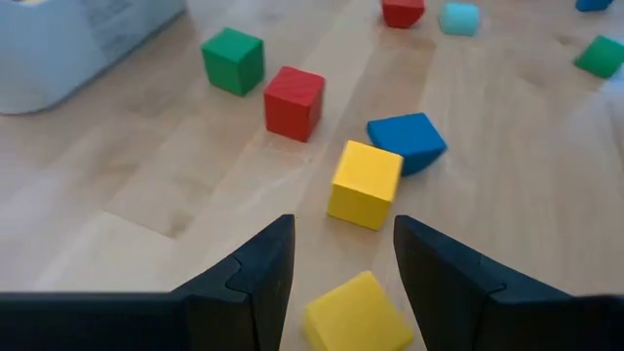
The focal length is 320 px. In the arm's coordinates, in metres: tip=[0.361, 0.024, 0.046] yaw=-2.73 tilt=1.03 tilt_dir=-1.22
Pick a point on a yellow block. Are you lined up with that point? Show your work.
Yellow block: pixel (354, 322)
Going straight down, the gripper lands at: (325, 287)
Offset right in the image ≈ 0.006 m
Offset up in the image ≈ -0.023 m
Image right, in the arm's axes = (cos(yaw), sin(yaw)) = (cos(-2.73), sin(-2.73)) = (-0.916, -0.400)
Image up, in the arm's axes = (-sin(yaw), cos(yaw)) = (0.400, -0.916)
Move = offset right × image right + offset up × image up = 0.006 × (-0.916, -0.400) + (-0.023) × (0.400, -0.916) = (-0.015, 0.019) m
Goal = tip + move = (0.361, 0.024) + (-0.015, 0.019) = (0.346, 0.043) m
Distance to move = √((-0.015)² + 0.019²) = 0.024 m
Lined up (within 0.02 m)? 0.024 ≥ 0.02, so no
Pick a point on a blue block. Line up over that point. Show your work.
Blue block: pixel (404, 135)
Going straight down, the gripper lands at: (325, 287)
Offset right in the image ≈ 0.045 m
Offset up in the image ≈ 0.080 m
Image right, in the arm's axes = (cos(yaw), sin(yaw)) = (cos(-2.73), sin(-2.73)) = (-0.916, -0.400)
Image up, in the arm's axes = (-sin(yaw), cos(yaw)) = (0.400, -0.916)
Move = offset right × image right + offset up × image up = 0.045 × (-0.916, -0.400) + 0.080 × (0.400, -0.916) = (-0.009, -0.091) m
Goal = tip + move = (0.361, 0.024) + (-0.009, -0.091) = (0.352, -0.067) m
Distance to move = √((-0.009)² + (-0.091)²) = 0.091 m
Already lined up (within 0.02 m)? 0.091 ≥ 0.02, so no
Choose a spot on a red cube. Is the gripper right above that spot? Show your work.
Red cube: pixel (293, 92)
Going straight down, the gripper lands at: (325, 287)
Offset right in the image ≈ -0.020 m
Offset up in the image ≈ 0.101 m
Image right, in the arm's axes = (cos(yaw), sin(yaw)) = (cos(-2.73), sin(-2.73)) = (-0.916, -0.400)
Image up, in the arm's axes = (-sin(yaw), cos(yaw)) = (0.400, -0.916)
Move = offset right × image right + offset up × image up = -0.020 × (-0.916, -0.400) + 0.101 × (0.400, -0.916) = (0.059, -0.085) m
Goal = tip + move = (0.361, 0.024) + (0.059, -0.085) = (0.420, -0.061) m
Distance to move = √(0.059² + (-0.085)²) = 0.103 m
Lined up (within 0.02 m)? 0.103 ≥ 0.02, so no
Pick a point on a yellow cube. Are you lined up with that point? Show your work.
Yellow cube: pixel (367, 175)
Going straight down, the gripper lands at: (325, 287)
Offset right in the image ≈ 0.017 m
Offset up in the image ≈ 0.043 m
Image right, in the arm's axes = (cos(yaw), sin(yaw)) = (cos(-2.73), sin(-2.73)) = (-0.916, -0.400)
Image up, in the arm's axes = (-sin(yaw), cos(yaw)) = (0.400, -0.916)
Move = offset right × image right + offset up × image up = 0.017 × (-0.916, -0.400) + 0.043 × (0.400, -0.916) = (0.002, -0.046) m
Goal = tip + move = (0.361, 0.024) + (0.002, -0.046) = (0.363, -0.022) m
Distance to move = √(0.002² + (-0.046)²) = 0.046 m
Lined up (within 0.02 m)? 0.046 ≥ 0.02, so no
